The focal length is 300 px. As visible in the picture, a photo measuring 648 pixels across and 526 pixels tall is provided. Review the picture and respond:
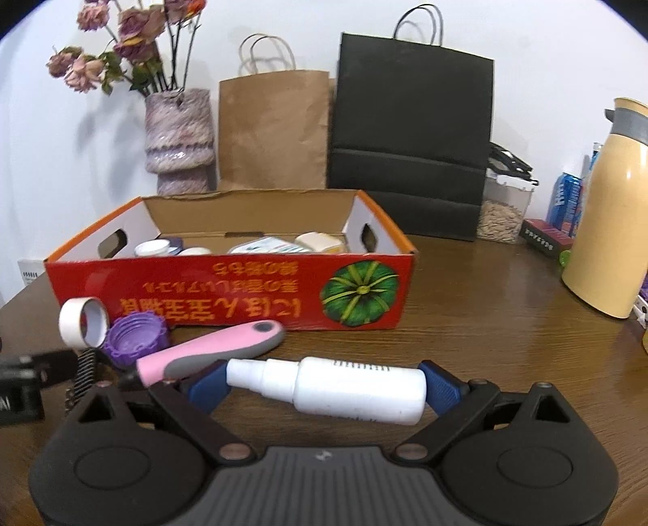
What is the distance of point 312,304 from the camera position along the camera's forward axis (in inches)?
8.98

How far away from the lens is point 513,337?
0.805 ft

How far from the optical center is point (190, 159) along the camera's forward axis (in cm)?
43.8

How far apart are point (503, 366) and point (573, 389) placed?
7.5 centimetres

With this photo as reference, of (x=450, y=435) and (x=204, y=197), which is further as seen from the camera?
(x=204, y=197)

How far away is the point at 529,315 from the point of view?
27.9 centimetres

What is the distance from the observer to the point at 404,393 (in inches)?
4.51

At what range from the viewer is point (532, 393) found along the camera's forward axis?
73mm

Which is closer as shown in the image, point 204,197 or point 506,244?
point 204,197

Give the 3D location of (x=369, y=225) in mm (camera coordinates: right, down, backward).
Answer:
(50, -75, -332)

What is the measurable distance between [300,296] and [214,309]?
2.68 inches

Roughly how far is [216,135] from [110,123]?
1.026 feet

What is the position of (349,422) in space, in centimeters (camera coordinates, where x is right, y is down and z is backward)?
(1.5, 7.9, -17.1)

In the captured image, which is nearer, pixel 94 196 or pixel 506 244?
pixel 506 244

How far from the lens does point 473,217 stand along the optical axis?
0.448 metres

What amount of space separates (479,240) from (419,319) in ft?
0.997

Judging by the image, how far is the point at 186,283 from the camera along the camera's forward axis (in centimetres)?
20.7

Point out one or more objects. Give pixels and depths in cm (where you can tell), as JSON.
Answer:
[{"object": "white tape roll", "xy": [83, 323]}, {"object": "red cardboard box", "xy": [243, 291], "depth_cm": 21.6}, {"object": "grain jar", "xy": [502, 215], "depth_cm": 45.3}, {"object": "white spray bottle", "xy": [340, 387], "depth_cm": 11.6}, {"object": "tan thermos", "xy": [612, 211]}, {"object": "purple lid", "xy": [134, 338], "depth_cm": 19.2}]
